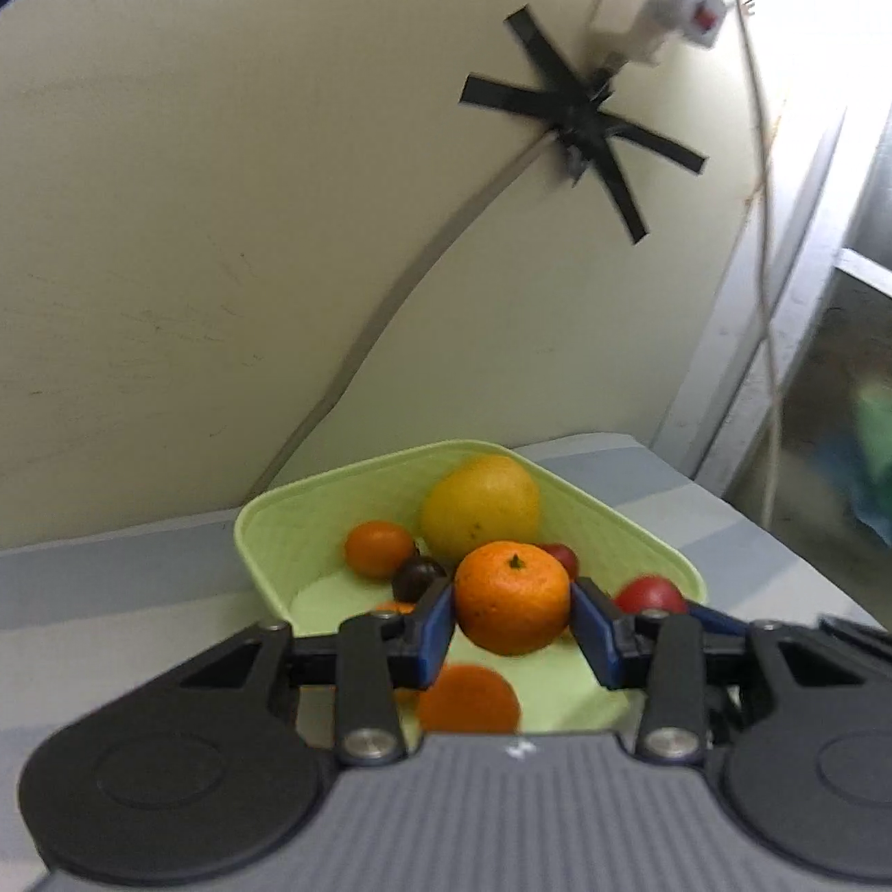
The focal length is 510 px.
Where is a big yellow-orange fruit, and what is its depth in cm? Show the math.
Position in the image: (509, 587)
Edges: (511, 542), (511, 655)
Span in the image = 655 - 542 = 113 px
Physical span ≈ 3.3 cm
Distance from the camera = focal length * physical span / span in the image = 510 * 3.3 / 113 = 14.9 cm
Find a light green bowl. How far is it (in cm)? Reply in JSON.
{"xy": [288, 534], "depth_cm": 22.0}
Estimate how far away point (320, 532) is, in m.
0.236
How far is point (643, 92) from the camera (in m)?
0.270
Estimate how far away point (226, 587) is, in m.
0.219
